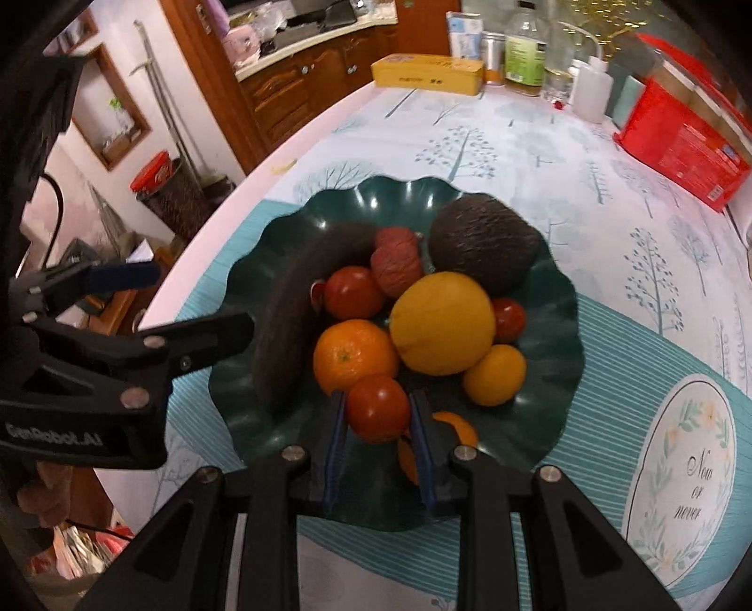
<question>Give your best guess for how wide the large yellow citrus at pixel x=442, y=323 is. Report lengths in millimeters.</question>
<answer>approximately 51 millimeters</answer>
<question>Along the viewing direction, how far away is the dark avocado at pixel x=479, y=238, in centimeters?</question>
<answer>approximately 14.3 centimeters</answer>
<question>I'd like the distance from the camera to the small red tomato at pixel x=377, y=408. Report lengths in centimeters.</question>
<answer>approximately 10.5 centimeters</answer>
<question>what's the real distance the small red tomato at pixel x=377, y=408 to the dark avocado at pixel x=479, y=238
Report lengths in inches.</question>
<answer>approximately 4.0 inches</answer>
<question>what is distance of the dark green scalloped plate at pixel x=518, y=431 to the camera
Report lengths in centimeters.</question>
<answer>approximately 13.5 centimeters</answer>
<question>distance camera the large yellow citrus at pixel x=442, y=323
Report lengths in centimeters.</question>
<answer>approximately 12.6 centimeters</answer>
